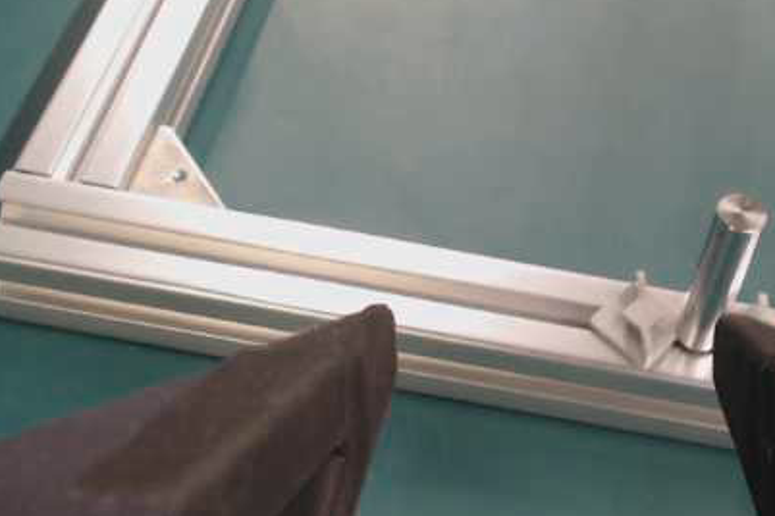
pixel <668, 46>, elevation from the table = 0.000 m
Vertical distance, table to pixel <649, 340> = 0.037 m
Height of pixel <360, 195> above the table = 0.000 m
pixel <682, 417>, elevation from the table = 0.015 m
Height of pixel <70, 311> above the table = 0.015 m
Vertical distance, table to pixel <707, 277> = 0.065 m
